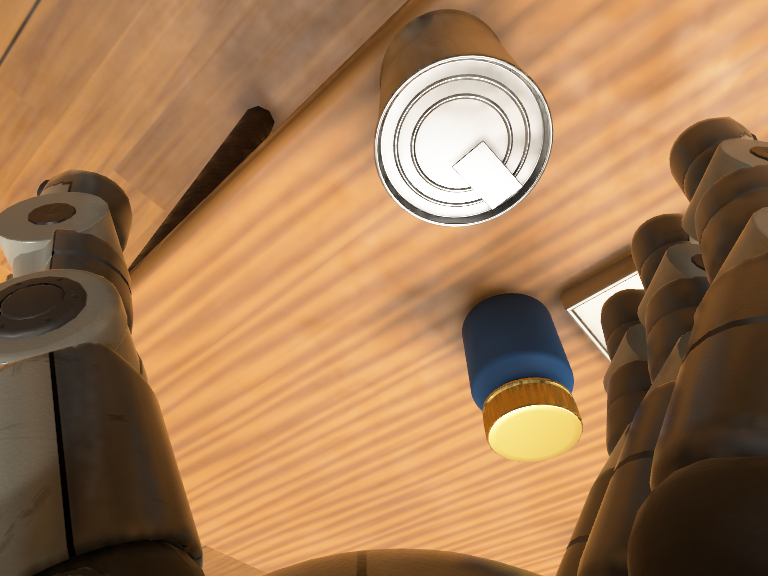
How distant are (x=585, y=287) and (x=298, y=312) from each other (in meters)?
0.186

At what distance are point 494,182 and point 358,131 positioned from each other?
0.344ft

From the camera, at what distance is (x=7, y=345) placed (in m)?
0.087

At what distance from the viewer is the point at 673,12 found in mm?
223

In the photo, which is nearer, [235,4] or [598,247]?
[598,247]

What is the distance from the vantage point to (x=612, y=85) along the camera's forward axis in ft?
0.796

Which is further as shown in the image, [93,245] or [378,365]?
[378,365]

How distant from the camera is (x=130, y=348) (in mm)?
106

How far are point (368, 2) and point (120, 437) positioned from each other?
1.032 metres

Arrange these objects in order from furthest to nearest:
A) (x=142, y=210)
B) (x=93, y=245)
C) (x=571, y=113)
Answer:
(x=142, y=210) → (x=571, y=113) → (x=93, y=245)

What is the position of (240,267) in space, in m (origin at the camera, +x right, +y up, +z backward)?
(-0.091, 0.013, -0.313)

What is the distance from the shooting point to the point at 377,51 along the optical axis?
0.237 m

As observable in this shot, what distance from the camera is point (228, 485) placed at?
46.6 centimetres

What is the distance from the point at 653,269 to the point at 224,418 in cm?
35.4

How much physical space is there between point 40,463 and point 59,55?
122.6 centimetres

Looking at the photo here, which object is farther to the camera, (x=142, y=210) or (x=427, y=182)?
(x=142, y=210)

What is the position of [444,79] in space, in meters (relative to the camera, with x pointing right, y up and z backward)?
(0.020, 0.068, -0.160)

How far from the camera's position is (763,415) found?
2.02 inches

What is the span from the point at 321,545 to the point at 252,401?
0.239 m

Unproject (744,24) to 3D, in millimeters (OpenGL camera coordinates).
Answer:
(164, 120, -225)

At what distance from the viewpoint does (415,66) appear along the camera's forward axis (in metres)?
0.164

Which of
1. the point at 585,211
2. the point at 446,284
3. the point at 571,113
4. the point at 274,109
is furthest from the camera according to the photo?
the point at 274,109

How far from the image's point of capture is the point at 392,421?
0.403m
